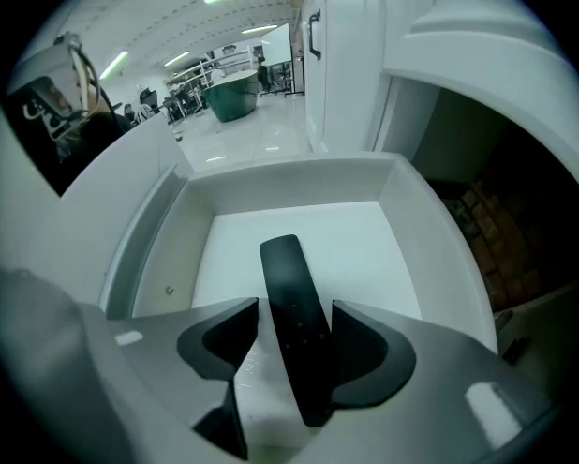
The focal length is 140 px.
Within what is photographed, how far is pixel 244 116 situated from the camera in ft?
5.127

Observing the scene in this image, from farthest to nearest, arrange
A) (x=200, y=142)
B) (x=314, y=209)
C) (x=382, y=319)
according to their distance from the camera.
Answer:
(x=200, y=142) → (x=314, y=209) → (x=382, y=319)

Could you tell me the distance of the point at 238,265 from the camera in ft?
0.433

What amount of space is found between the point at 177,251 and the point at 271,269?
8.7cm

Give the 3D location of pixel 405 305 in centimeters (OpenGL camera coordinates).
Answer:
(10.0, -6.5, -9.4)

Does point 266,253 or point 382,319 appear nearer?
point 382,319

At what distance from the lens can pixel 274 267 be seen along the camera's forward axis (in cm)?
12.7

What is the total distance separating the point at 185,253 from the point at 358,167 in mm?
184

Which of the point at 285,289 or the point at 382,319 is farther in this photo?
the point at 285,289

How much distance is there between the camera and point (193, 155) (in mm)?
1083

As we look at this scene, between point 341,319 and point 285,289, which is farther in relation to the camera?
point 285,289

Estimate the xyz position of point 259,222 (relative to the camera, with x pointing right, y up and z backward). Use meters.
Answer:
(-0.034, 0.010, -0.156)

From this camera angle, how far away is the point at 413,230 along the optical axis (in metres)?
0.100

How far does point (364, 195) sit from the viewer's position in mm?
147

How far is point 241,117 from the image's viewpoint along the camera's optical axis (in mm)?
1559

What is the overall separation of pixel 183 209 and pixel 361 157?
0.574ft

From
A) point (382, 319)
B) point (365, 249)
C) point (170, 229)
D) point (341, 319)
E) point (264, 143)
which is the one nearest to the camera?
point (382, 319)

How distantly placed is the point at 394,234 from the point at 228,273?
0.174 m

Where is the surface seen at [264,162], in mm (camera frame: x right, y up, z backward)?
(-23, 63, -120)

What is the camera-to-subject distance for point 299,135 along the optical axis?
97.4cm

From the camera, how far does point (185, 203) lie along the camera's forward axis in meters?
0.122

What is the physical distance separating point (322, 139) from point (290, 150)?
586 millimetres

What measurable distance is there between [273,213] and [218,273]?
3.41 inches
